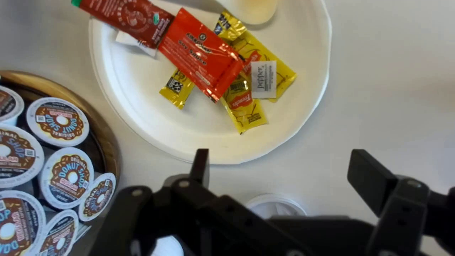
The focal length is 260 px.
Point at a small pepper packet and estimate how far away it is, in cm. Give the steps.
Position in the image: (264, 79)
Edge pixels: (263, 61), (264, 98)
Apparent size = sqrt((264 - 263)^2 + (98 - 61)^2) = 37 px
Physical size: about 3.7 cm
Depth = focal length * physical size / apparent size = 260 * 3.7 / 37 = 26.0 cm
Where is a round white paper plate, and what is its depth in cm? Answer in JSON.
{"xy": [305, 46], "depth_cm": 24.5}
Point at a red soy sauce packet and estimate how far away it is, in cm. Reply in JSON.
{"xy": [201, 55], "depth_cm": 23.6}
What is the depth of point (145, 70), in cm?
26.2
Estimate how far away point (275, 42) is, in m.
0.25
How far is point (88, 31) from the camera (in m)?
0.25
